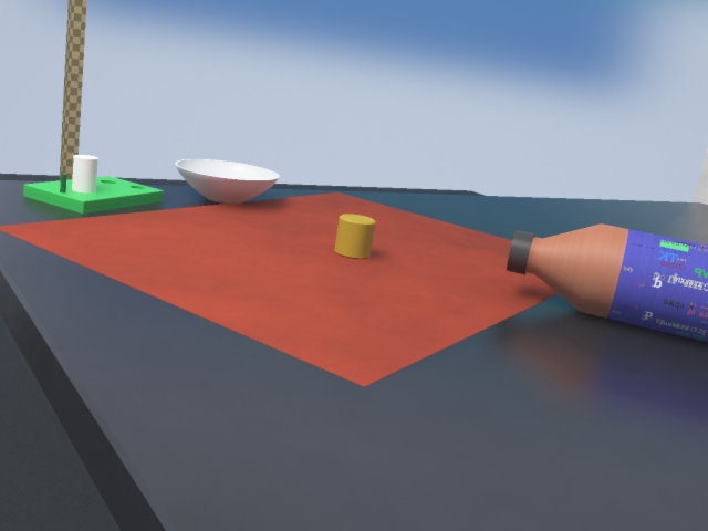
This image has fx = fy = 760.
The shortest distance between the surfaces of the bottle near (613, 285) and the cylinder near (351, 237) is 4.2 inches.
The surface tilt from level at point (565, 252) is 64 degrees.
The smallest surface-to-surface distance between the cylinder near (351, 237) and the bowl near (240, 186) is 4.7 inches.
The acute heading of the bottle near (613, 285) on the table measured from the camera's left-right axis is 19 degrees.
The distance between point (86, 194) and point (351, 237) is 8.6 inches.
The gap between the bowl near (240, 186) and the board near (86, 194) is 1.0 inches.
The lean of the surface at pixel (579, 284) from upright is 13 degrees.
